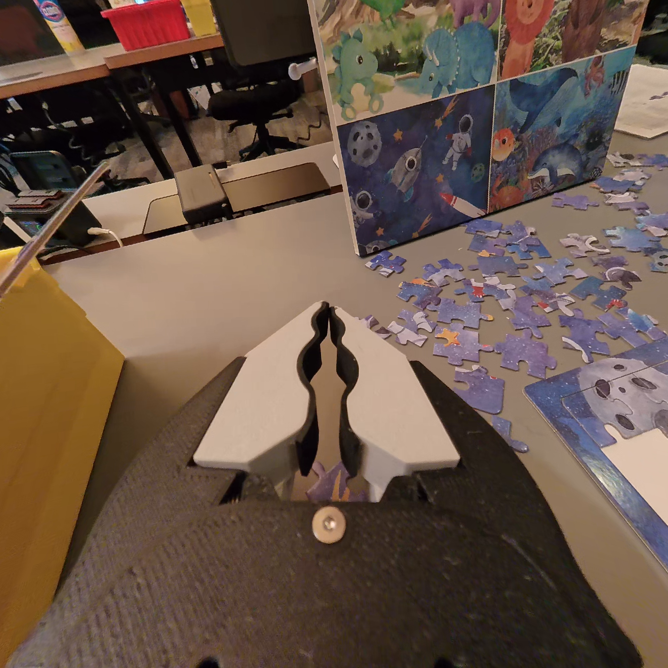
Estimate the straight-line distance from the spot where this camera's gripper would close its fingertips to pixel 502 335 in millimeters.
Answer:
142

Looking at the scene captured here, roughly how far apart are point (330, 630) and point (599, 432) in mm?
202

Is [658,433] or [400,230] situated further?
[400,230]

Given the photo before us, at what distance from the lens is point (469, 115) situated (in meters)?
0.250

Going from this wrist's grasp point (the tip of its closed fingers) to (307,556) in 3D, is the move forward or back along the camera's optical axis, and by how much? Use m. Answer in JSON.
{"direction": "back", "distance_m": 0.106}

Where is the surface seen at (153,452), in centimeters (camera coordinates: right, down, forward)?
(-4.2, 2.8, 6.6)

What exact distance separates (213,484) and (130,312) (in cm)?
28.2

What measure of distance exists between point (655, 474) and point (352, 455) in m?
0.186

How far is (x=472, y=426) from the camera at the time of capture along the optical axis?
0.073 metres

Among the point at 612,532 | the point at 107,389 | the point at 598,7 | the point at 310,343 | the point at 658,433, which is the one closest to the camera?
the point at 310,343

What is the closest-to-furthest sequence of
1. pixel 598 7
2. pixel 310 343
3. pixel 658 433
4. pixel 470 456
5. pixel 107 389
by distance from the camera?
pixel 470 456
pixel 310 343
pixel 658 433
pixel 107 389
pixel 598 7

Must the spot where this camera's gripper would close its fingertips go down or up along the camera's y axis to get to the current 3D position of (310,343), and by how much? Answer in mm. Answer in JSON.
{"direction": "down", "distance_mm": 18}

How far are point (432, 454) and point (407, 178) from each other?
0.263 m

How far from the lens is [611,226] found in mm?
271

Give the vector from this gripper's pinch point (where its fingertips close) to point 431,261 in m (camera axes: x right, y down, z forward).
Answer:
(0.095, -0.056, 0.119)

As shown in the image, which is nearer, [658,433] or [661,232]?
[658,433]

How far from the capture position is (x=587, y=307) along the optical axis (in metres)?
0.219

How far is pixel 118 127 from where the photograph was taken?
1574mm

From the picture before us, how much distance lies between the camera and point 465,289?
0.245 meters

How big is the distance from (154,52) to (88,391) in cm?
148.1

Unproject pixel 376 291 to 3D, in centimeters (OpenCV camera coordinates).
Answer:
(3.9, -3.9, 25.6)

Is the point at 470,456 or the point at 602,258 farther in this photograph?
the point at 602,258

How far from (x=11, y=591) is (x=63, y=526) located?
0.107 ft

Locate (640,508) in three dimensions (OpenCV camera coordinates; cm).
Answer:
(15.5, 8.8, 14.1)

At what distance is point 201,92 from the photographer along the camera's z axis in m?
3.054

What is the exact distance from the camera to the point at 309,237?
31.9 cm

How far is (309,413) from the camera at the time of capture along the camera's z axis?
0.250 feet
